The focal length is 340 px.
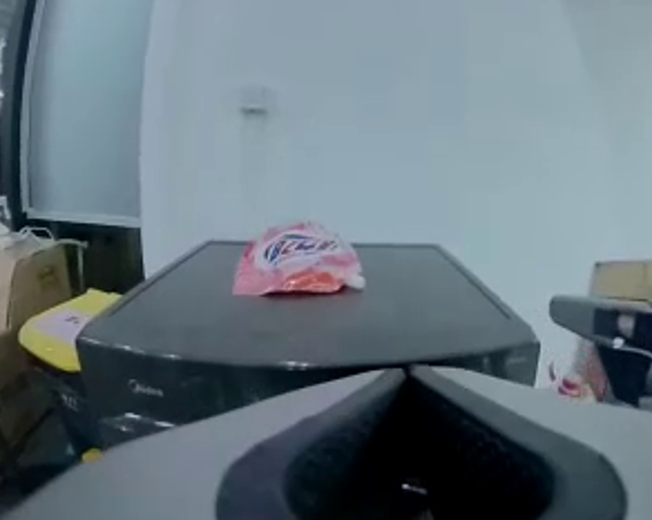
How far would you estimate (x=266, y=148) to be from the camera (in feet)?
3.393

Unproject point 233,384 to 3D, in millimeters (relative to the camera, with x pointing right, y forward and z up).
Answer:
(-104, 378, -139)

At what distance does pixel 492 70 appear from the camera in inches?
35.79

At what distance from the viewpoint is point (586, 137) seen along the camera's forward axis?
37.79 inches

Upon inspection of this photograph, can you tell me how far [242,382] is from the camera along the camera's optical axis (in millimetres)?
376

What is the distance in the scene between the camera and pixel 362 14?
2.888 feet

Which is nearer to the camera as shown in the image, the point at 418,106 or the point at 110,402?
the point at 110,402

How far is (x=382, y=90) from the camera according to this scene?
95.6cm

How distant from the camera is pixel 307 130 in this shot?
3.316 ft

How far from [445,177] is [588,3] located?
3.034 ft

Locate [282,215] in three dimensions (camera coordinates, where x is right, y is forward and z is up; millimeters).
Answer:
(-143, 1099, 142)

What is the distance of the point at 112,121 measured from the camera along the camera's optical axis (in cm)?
133.6

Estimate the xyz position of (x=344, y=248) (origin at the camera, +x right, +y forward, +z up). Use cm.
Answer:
(3.6, 65.9, 2.1)

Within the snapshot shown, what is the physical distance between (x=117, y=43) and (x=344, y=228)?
51.44 inches

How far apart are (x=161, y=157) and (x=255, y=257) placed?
651 millimetres

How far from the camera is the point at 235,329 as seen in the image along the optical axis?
1.440 feet

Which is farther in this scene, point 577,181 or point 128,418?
point 577,181

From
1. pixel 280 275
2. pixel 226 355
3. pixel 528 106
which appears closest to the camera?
pixel 226 355

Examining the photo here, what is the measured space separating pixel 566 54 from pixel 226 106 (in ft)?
3.974

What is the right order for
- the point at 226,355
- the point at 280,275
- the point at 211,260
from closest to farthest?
the point at 226,355 < the point at 280,275 < the point at 211,260

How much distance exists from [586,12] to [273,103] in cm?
122.1

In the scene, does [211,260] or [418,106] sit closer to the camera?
[211,260]

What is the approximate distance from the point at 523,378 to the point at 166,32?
128.1 cm
